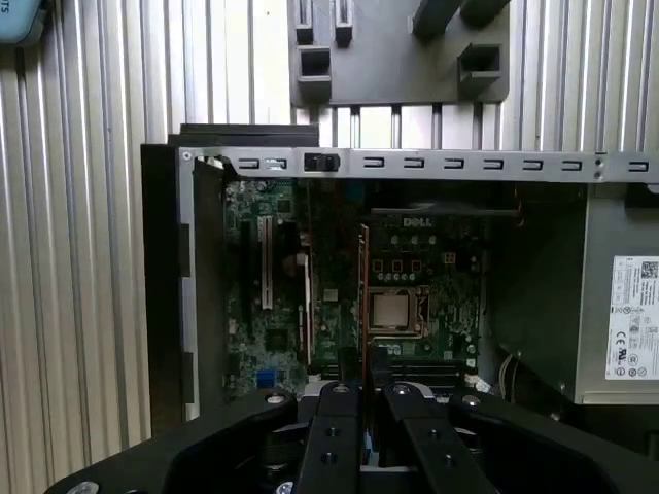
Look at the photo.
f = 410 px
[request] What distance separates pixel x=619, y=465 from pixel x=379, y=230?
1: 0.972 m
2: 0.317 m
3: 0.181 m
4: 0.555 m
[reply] 2
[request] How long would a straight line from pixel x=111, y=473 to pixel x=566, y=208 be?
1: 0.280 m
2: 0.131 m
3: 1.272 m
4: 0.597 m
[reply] 1
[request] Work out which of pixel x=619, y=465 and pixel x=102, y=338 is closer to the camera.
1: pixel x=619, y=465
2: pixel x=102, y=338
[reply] 1
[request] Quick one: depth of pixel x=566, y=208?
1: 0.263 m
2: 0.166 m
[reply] 1
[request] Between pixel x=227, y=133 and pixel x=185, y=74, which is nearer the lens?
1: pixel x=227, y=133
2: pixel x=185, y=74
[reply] 1
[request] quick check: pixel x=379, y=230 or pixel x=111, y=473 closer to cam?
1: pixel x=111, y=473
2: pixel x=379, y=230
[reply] 1
